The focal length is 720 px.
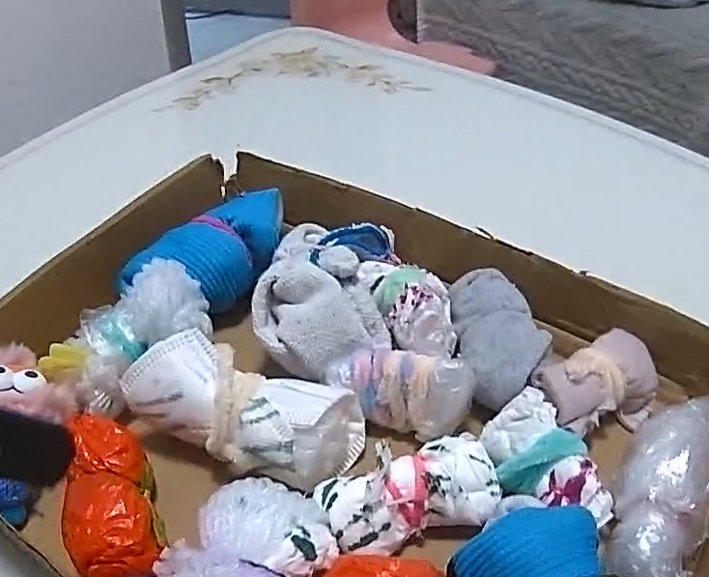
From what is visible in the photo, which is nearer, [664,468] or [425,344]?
[664,468]

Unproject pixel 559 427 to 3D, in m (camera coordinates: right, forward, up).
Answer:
(0.078, 0.263, -0.051)

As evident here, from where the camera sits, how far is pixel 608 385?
275 mm

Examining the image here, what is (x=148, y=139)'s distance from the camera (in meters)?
0.51

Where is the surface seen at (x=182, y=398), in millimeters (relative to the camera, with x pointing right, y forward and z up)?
(-66, 267, -41)

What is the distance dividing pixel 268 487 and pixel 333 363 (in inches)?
2.77

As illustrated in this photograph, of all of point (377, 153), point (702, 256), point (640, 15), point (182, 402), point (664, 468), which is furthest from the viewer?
point (640, 15)

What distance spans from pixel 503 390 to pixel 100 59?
4.362ft

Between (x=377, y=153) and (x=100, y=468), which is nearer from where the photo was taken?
(x=100, y=468)

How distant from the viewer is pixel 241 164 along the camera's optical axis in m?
0.40

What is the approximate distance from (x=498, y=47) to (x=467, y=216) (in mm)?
852

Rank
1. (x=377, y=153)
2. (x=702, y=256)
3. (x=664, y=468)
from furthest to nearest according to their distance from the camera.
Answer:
(x=377, y=153) → (x=702, y=256) → (x=664, y=468)

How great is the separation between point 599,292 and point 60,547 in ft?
0.81

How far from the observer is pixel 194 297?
297 mm

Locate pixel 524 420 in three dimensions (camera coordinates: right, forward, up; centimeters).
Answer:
(6.2, 25.5, -4.7)

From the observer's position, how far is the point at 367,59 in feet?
2.01

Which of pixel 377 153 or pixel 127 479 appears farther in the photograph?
pixel 377 153

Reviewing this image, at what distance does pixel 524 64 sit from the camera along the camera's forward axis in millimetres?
1145

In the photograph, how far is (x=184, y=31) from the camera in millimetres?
1494

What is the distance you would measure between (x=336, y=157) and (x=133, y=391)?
25.0 centimetres

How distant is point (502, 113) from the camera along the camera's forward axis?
522 mm

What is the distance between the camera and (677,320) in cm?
28.2

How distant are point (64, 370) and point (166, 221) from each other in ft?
0.38
